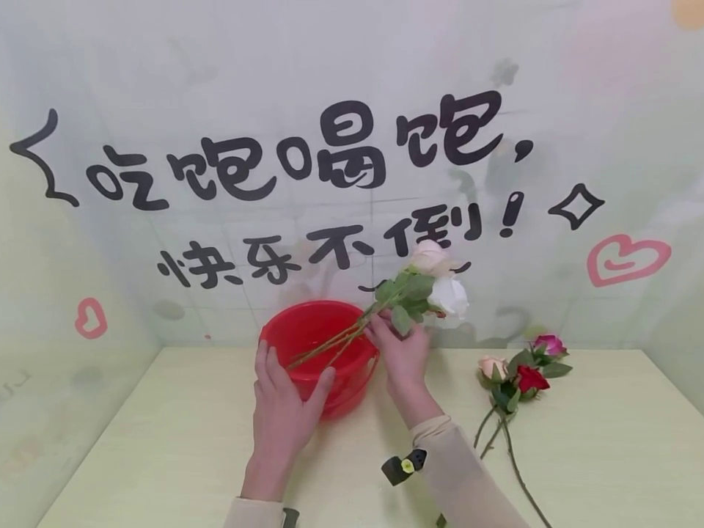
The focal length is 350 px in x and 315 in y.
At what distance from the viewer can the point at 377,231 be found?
1.909 ft

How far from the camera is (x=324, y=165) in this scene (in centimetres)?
49.6

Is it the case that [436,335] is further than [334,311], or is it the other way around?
[436,335]

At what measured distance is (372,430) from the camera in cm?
59.5

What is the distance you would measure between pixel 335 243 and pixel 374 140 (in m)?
0.194

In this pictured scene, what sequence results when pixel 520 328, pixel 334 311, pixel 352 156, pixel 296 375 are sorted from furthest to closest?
pixel 520 328, pixel 334 311, pixel 296 375, pixel 352 156

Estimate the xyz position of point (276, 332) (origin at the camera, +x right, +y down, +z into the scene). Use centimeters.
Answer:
(-12.8, 12.8, 58.9)

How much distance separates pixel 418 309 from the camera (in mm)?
554

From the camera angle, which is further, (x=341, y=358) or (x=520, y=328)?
(x=520, y=328)

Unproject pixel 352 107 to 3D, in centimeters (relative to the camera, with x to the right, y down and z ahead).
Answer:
(0.1, -22.4, 45.3)

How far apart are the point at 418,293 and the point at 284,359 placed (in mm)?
261

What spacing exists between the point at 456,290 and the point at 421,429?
205mm

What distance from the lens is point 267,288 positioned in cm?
64.7

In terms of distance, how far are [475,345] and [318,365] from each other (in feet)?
1.130

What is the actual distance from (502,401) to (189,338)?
2.101ft

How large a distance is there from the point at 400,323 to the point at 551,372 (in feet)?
1.147

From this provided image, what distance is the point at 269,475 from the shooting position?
411mm

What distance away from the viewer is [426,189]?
0.537m

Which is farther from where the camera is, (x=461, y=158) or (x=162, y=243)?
(x=162, y=243)

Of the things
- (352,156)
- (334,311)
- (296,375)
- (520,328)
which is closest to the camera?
(352,156)

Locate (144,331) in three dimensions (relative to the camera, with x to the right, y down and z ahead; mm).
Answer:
(-436, 155, 712)

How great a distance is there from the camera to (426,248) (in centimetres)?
51.7

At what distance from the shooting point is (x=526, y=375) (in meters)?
0.617
